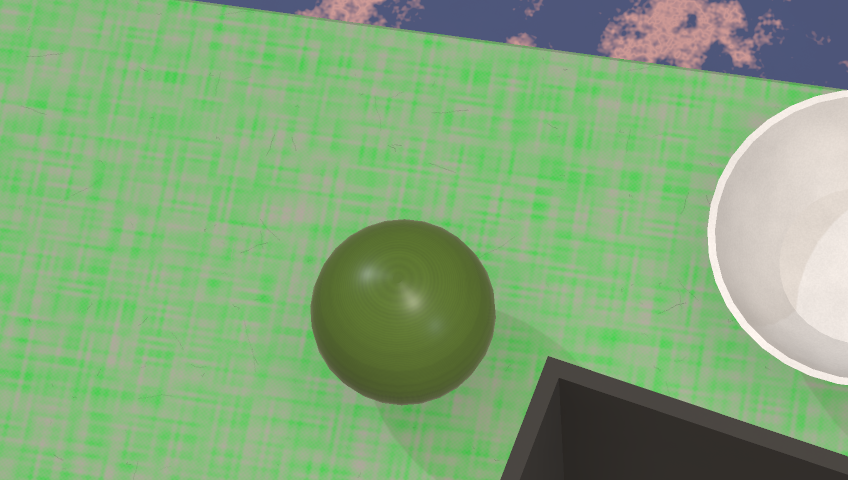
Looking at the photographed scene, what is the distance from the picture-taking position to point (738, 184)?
1.478m

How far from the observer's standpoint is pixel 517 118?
1.524 m

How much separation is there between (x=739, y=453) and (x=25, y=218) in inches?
14.11

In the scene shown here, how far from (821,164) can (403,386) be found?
20.0 centimetres

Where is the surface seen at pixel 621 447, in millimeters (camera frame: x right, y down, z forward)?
(72, 75, 1346)

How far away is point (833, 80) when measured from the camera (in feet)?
7.354

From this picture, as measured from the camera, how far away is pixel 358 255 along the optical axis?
143.3cm

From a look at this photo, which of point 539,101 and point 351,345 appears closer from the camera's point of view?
point 351,345

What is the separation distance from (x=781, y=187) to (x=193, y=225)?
0.239m

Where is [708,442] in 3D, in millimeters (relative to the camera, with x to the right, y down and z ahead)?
(100, 71, 1305)

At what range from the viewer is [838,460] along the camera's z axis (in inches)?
50.55

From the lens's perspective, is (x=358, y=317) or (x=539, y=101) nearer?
(x=358, y=317)

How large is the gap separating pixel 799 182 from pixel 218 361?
0.245 metres

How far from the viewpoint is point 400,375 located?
4.687ft

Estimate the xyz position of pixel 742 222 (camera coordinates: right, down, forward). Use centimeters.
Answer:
(12.7, -0.7, 148.1)

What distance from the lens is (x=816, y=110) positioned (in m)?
1.483

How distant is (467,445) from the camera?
1.472 m

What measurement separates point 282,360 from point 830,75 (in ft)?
2.707

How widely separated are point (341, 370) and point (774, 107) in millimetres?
220

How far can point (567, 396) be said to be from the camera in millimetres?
1316
